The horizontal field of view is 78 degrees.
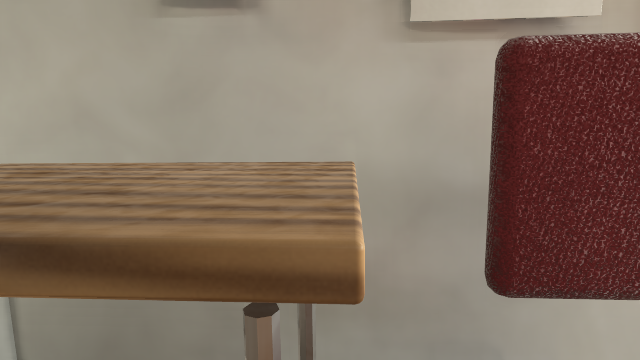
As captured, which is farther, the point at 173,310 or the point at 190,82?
the point at 173,310

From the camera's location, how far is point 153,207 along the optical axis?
0.325 meters

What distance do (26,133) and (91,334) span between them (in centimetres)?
80.5

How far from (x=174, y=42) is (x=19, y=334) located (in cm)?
131.3

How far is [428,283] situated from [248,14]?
3.693 ft

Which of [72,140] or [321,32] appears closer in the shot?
[321,32]

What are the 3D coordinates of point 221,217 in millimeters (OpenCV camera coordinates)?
(-72, 27, 288)

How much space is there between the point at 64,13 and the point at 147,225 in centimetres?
147.6

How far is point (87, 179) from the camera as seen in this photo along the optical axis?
0.493 m

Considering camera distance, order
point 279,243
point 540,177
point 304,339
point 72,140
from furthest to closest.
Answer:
1. point 72,140
2. point 540,177
3. point 304,339
4. point 279,243

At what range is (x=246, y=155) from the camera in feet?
4.590

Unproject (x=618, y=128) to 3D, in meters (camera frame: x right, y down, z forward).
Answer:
(0.501, -0.086, 0.663)

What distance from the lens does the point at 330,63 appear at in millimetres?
1330

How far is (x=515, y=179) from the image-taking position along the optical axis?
2.264 feet

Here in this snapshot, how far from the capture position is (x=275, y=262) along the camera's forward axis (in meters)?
0.231

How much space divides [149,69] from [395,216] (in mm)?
1003

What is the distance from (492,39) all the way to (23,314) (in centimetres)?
201.3

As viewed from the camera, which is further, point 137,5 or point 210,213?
point 137,5

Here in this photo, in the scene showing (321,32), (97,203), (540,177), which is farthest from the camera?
(321,32)

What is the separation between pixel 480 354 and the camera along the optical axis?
1.446 metres

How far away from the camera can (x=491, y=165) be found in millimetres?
724

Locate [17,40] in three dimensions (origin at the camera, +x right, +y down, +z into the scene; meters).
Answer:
(-1.071, -0.494, 1.398)

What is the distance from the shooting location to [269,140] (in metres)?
1.385
